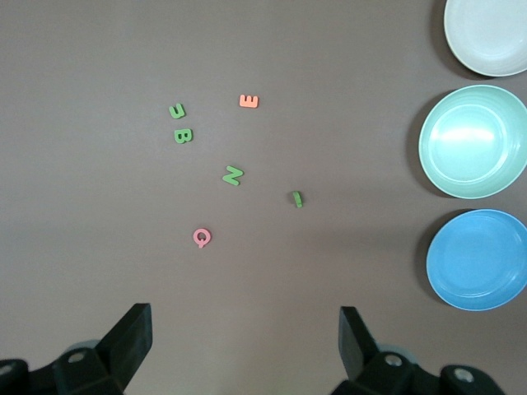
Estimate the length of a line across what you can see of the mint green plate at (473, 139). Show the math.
True span ~ 19.8 cm
Edge pixels: (473, 85), (473, 198)
Span in pixels = 198 - 85 = 113 px
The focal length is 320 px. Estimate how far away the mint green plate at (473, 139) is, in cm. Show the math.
Distance from the camera = focal length * true span / span in pixels = 320 * 19.8 / 113 = 56.1 cm
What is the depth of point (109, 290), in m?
0.646
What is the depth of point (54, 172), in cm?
61.3
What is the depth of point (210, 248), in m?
0.626
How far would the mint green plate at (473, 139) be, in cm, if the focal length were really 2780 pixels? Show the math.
Distance from the camera = focal length * true span / span in pixels = 2780 * 19.8 / 113 = 487.1 cm
